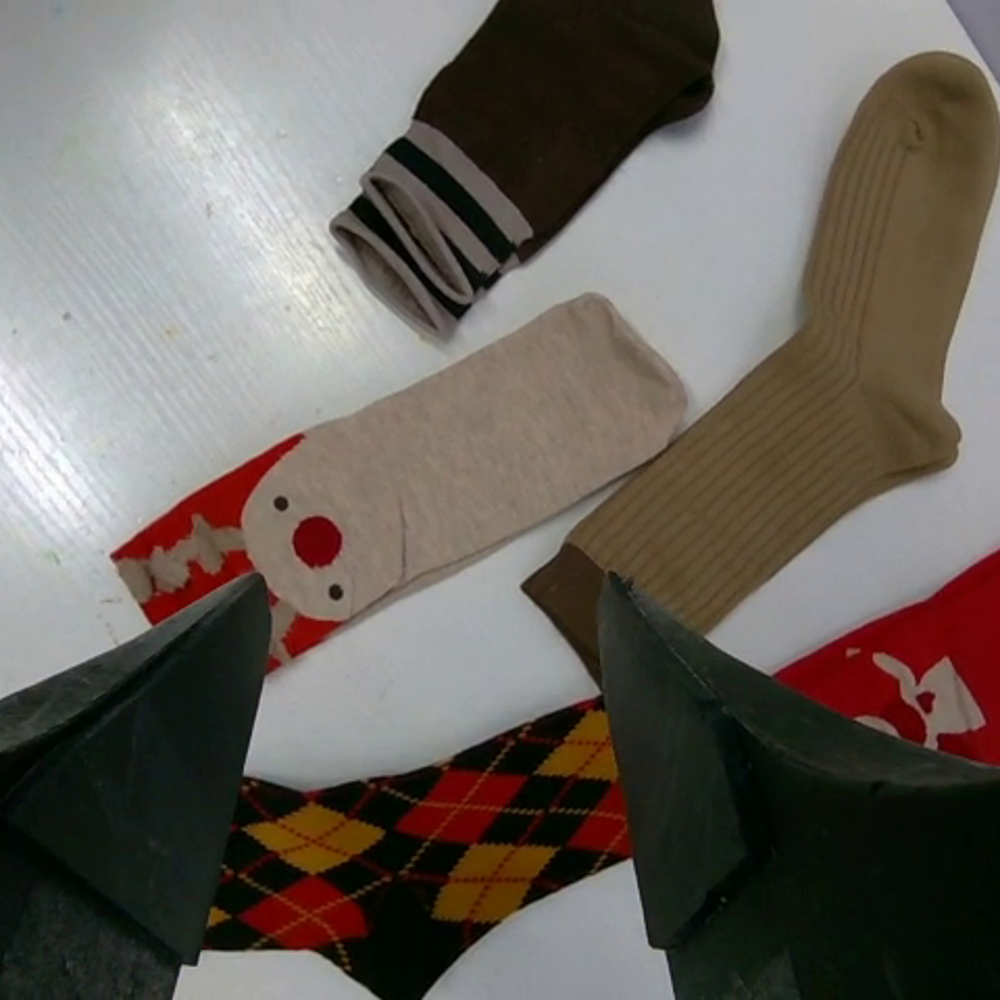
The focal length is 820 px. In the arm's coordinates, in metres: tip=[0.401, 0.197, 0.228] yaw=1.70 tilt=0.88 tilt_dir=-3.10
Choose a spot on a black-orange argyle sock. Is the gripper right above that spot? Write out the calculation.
Black-orange argyle sock: pixel (386, 876)
Spot straight below the gripper: (404, 541)
Gap right in the image: about -0.008 m
Gap up in the image: about -0.146 m
Image right, in the arm's axes = (cos(yaw), sin(yaw)) = (cos(1.70), sin(1.70)) = (-0.129, 0.992)
Image up, in the arm's axes = (-sin(yaw), cos(yaw)) = (-0.992, -0.129)
Move = gap right * image right + gap up * image up = -0.008 * (-0.129, 0.992) + (-0.146) * (-0.992, -0.129) = (0.146, 0.011) m
Target = tip + move = (0.401, 0.197) + (0.146, 0.011) = (0.547, 0.208) m
Length of the move = sqrt(0.146^2 + 0.011^2) = 0.146 m
Lined up (within 0.02 m)? 0.146 >= 0.02, so no
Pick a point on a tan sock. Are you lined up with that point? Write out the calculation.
Tan sock: pixel (840, 417)
Spot straight below the gripper: (404, 541)
Gap right in the image: about 0.199 m
Gap up in the image: about 0.055 m
Image right, in the arm's axes = (cos(yaw), sin(yaw)) = (cos(1.70), sin(1.70)) = (-0.129, 0.992)
Image up, in the arm's axes = (-sin(yaw), cos(yaw)) = (-0.992, -0.129)
Move = gap right * image right + gap up * image up = 0.199 * (-0.129, 0.992) + 0.055 * (-0.992, -0.129) = (-0.080, 0.190) m
Target = tip + move = (0.401, 0.197) + (-0.080, 0.190) = (0.321, 0.387) m
Length of the move = sqrt((-0.080)^2 + 0.190^2) = 0.206 m
Lined up (within 0.02 m)? 0.206 >= 0.02, so no
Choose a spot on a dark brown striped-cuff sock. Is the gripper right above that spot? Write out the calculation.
Dark brown striped-cuff sock: pixel (561, 84)
Spot straight below the gripper: (404, 541)
Gap right in the image: about 0.068 m
Gap up in the image: about 0.199 m
Image right, in the arm's axes = (cos(yaw), sin(yaw)) = (cos(1.70), sin(1.70)) = (-0.129, 0.992)
Image up, in the arm's axes = (-sin(yaw), cos(yaw)) = (-0.992, -0.129)
Move = gap right * image right + gap up * image up = 0.068 * (-0.129, 0.992) + 0.199 * (-0.992, -0.129) = (-0.206, 0.042) m
Target = tip + move = (0.401, 0.197) + (-0.206, 0.042) = (0.195, 0.239) m
Length of the move = sqrt((-0.206)^2 + 0.042^2) = 0.210 m
Lined up (within 0.02 m)? 0.210 >= 0.02, so no
